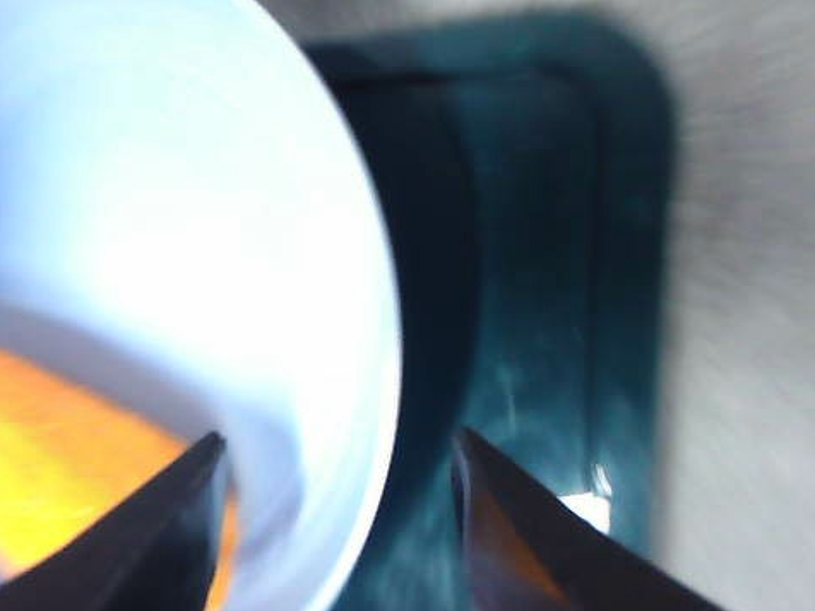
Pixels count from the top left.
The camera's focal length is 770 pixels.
Question: Estimate depth: the corn at <0, 461>. In inches, please. Roughly is fine.
Answer: 8 inches.

Question: gripper pushed 10 inches where it points... still short of the plate at <120, 170>? Write 1 for yes and 0 for no.
Answer: 0

Question: does the tool need to go right to center on the corn at <0, 461>
Write 1 for yes and 0 for no.
Answer: 0

Question: Does the extended centerline of the gripper come within 1 inch of the plate at <120, 170>? Write 1 for yes and 0 for no.
Answer: 0

